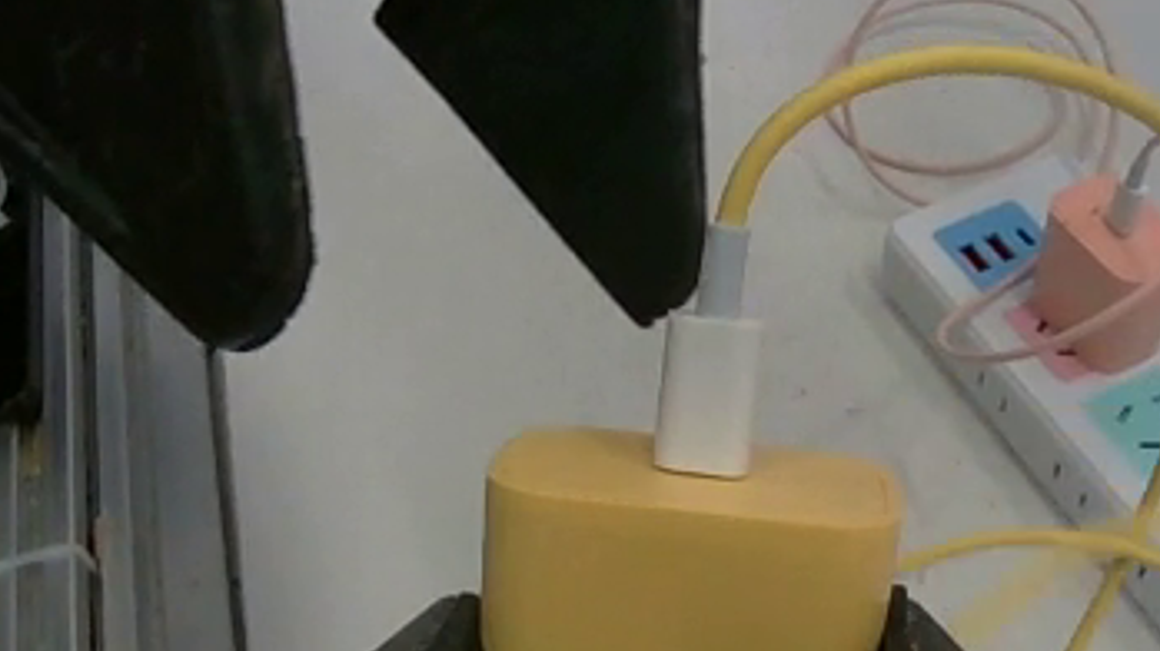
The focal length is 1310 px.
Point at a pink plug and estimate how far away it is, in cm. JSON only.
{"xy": [1115, 257], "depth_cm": 37.4}
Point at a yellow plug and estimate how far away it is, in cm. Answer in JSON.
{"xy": [679, 622], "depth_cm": 12.7}
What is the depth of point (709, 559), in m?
0.125
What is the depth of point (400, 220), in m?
0.501
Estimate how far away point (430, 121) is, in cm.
53.5
